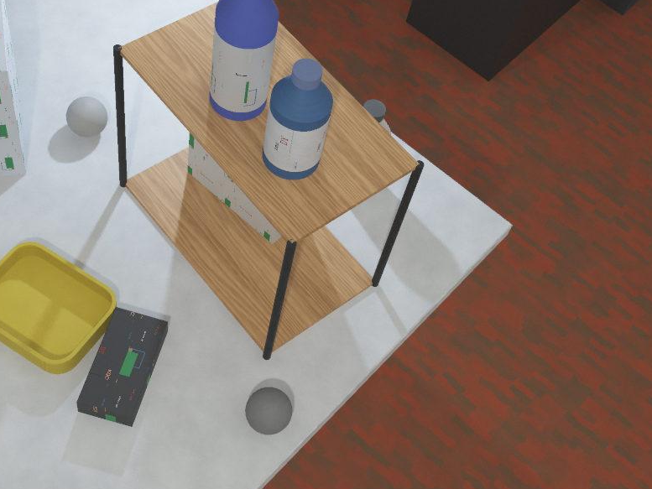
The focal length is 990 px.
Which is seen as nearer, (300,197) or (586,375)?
(300,197)

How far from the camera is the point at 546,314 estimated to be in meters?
2.145

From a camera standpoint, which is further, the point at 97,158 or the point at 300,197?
the point at 97,158

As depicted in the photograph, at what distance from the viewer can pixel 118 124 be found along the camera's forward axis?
1.250 meters

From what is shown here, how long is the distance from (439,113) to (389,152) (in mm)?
1323

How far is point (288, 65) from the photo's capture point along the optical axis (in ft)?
3.819

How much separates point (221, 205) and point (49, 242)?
23.5cm

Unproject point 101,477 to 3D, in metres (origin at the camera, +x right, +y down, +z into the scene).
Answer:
(-0.259, 0.270, 1.147)

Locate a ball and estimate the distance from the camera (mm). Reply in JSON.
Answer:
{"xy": [268, 410], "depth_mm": 1163}

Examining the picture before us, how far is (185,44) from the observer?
1.158 metres

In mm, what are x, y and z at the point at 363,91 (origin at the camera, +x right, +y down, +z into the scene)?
(92, -373, 2410)

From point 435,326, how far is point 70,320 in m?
1.011

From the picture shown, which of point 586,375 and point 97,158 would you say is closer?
point 97,158

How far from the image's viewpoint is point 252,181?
1068 millimetres

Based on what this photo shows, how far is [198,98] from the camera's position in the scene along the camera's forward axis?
1118 mm

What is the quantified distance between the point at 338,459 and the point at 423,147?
0.806 metres

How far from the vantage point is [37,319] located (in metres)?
1.237

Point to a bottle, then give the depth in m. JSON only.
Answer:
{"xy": [297, 122], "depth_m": 0.994}

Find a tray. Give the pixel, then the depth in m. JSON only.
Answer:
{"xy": [47, 307], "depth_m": 1.248}

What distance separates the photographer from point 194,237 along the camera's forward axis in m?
1.330
